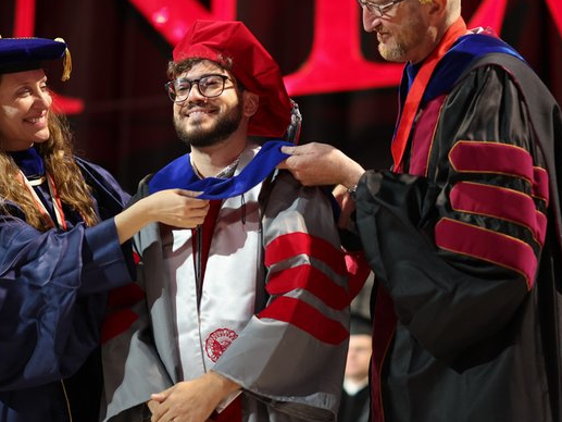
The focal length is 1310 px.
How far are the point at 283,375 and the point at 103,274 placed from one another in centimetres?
45

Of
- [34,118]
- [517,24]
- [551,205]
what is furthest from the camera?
[517,24]

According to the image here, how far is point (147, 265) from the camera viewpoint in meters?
2.83

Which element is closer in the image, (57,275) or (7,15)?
(57,275)

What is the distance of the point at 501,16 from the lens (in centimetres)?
588

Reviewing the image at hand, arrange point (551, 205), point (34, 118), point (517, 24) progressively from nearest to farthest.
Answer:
point (551, 205)
point (34, 118)
point (517, 24)

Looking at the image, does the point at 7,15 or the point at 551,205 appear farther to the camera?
the point at 7,15

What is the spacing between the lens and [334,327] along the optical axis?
8.89 ft

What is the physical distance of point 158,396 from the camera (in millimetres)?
2657

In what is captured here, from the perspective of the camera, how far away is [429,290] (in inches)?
95.6

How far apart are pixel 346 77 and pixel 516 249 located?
12.3ft

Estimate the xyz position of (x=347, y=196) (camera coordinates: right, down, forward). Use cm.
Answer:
(14, -3, 274)

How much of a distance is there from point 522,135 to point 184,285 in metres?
0.78

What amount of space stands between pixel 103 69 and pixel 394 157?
160 inches

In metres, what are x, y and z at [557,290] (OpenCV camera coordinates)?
(0.54, 0.16, 2.57)

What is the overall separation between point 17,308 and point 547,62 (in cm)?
363

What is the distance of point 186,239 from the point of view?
280 cm

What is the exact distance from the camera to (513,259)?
240 centimetres

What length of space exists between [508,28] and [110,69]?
2058 millimetres

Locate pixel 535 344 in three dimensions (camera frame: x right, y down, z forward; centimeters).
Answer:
(48, 25, 248)

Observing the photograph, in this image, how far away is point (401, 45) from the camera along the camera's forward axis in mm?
2761

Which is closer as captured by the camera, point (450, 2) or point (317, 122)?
point (450, 2)

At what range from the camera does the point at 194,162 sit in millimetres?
2878
